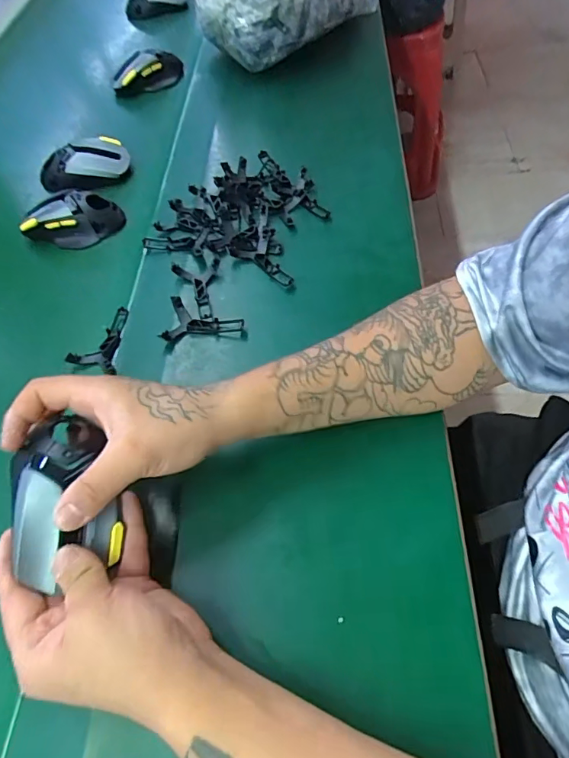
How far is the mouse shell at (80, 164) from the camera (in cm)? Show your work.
Edges: (40, 172), (131, 158)
Real size ≈ 11.8 cm
Size in pixels = √((131 − 40)² + (172 − 158)²) = 92 px
Focal length ≈ 480 px
Distance = focal length × real size ÷ size in pixels = 480 × 11.8 ÷ 92 = 61.6 cm
